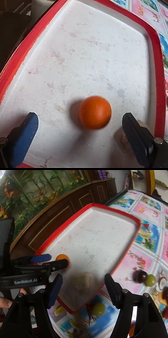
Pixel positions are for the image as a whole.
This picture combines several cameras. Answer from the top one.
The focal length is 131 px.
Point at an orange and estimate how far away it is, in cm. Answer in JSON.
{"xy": [95, 112], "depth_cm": 11.0}
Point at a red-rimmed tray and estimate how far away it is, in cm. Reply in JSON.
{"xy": [154, 37], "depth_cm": 24.5}
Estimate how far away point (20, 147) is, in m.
0.072
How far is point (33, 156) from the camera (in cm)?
11.3
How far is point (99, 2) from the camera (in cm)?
23.5
